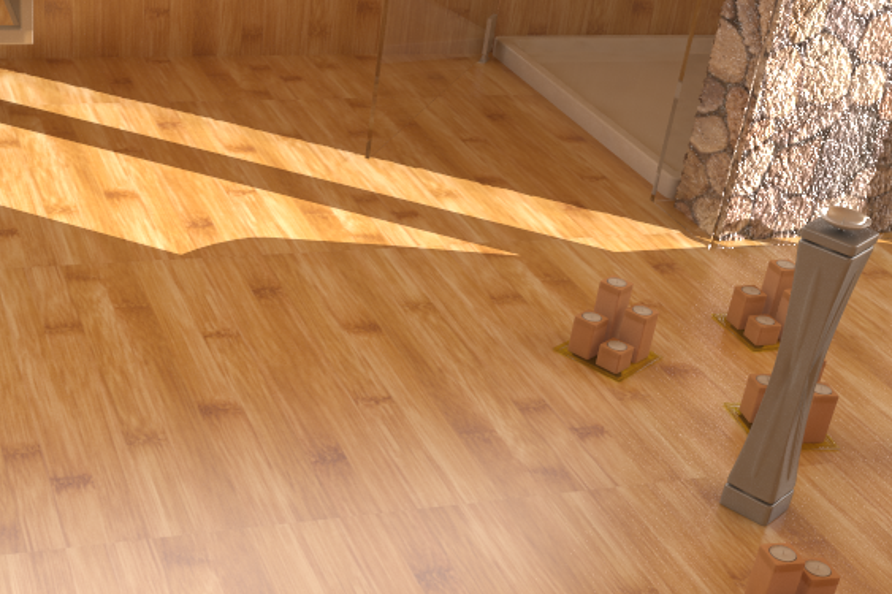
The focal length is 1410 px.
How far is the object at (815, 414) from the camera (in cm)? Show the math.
Opposite edges: (728, 408), (827, 433)
Real size ≈ 16.5 cm
Size in the image = √((827 - 728)² + (433 - 408)²) = 102 px
Depth = focal length · real size / size in the image = 1410 · 16.5 / 102 = 228.1 cm
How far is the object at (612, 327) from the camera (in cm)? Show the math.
Opposite edges: (631, 285), (578, 358)
Real size ≈ 15.7 cm
Size in the image = √((631 - 578)² + (358 - 285)²) = 90 px
Depth = focal length · real size / size in the image = 1410 · 15.7 / 90 = 246.0 cm
